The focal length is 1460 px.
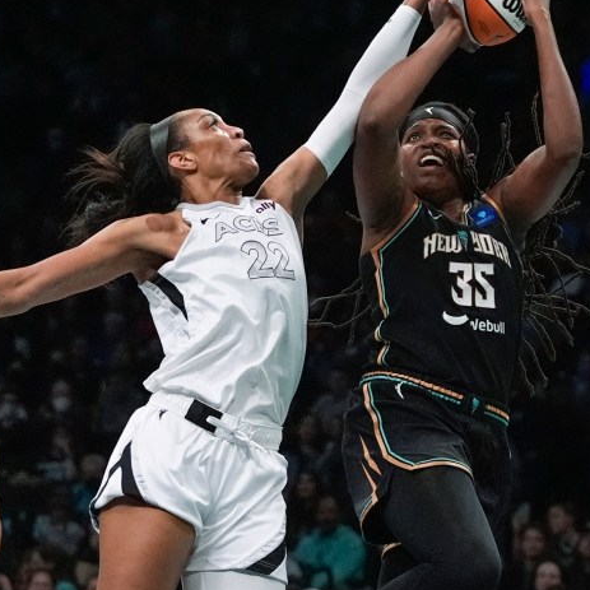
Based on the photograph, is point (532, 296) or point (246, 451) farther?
point (532, 296)

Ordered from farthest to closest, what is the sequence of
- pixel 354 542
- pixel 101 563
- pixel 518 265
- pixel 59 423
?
pixel 59 423 > pixel 354 542 > pixel 518 265 > pixel 101 563

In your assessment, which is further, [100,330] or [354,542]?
[100,330]

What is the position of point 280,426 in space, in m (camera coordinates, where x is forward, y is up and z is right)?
(4.08, -0.37, -0.04)

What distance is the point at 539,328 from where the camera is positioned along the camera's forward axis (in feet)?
16.5

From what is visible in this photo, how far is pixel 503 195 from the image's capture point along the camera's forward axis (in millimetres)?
4617

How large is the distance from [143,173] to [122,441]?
0.88 metres

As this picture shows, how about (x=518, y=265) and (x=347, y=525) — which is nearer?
(x=518, y=265)

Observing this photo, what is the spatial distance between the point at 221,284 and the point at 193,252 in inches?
5.1

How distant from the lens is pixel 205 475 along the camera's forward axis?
3.81 meters

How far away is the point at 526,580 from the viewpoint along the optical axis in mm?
8925

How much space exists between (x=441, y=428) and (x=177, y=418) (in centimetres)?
82

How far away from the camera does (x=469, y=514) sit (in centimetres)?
404

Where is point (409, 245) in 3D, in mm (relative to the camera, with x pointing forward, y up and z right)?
(4391, 150, 346)

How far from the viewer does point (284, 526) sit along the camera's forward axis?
3.92m

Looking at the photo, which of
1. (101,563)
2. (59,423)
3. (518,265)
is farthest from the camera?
(59,423)

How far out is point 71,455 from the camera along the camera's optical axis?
441 inches

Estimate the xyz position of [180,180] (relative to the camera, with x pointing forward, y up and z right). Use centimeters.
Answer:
(433, 34, -34)

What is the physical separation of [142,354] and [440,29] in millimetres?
7936

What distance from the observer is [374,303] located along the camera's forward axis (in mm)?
4449

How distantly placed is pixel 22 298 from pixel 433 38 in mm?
1503

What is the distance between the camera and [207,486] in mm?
3800

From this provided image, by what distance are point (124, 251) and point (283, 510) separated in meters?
0.83
